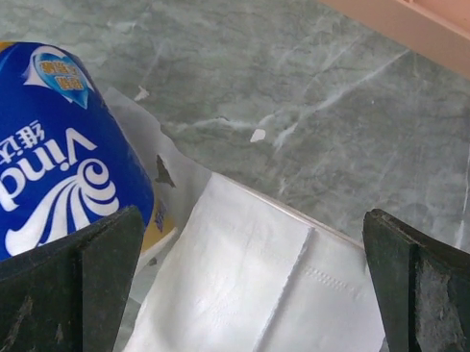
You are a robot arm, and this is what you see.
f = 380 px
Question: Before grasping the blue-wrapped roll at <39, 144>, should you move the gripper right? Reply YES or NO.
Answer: NO

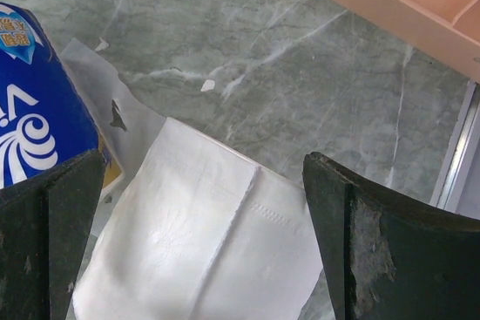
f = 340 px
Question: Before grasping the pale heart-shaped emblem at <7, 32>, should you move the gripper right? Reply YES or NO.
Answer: NO

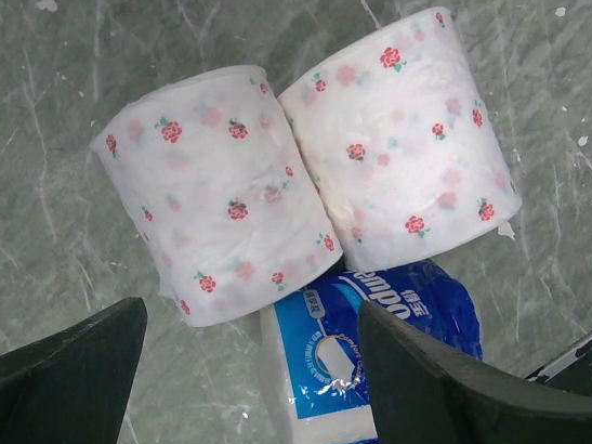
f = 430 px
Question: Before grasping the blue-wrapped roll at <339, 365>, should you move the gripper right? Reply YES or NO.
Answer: YES

